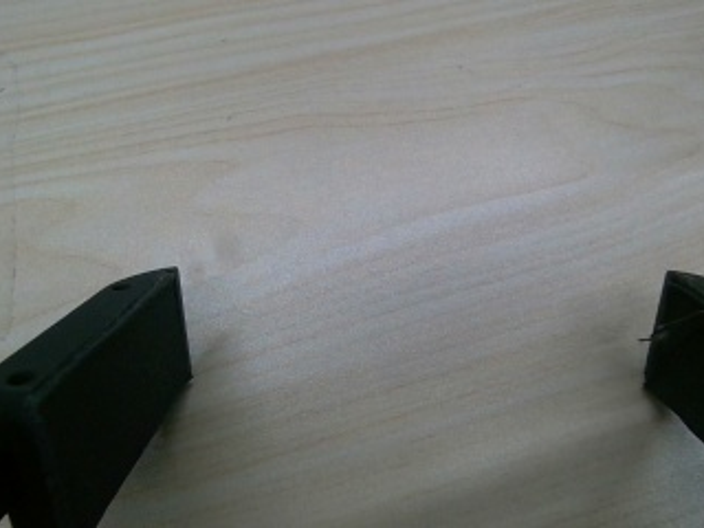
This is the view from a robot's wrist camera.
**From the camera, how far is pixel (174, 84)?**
139 millimetres

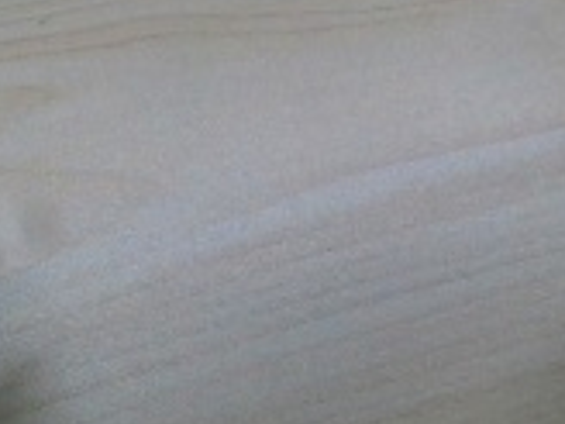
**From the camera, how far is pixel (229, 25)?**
131 millimetres

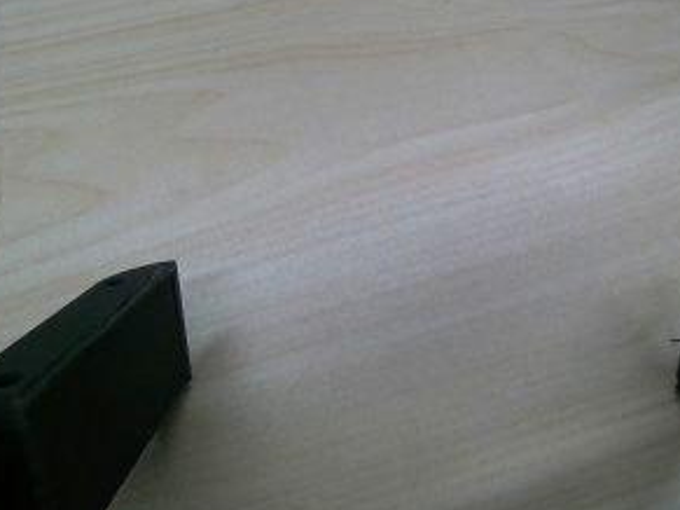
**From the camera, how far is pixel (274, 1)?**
150 millimetres

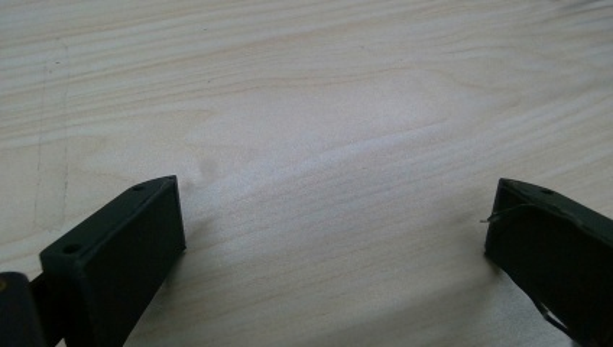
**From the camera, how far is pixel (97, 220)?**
66 millimetres

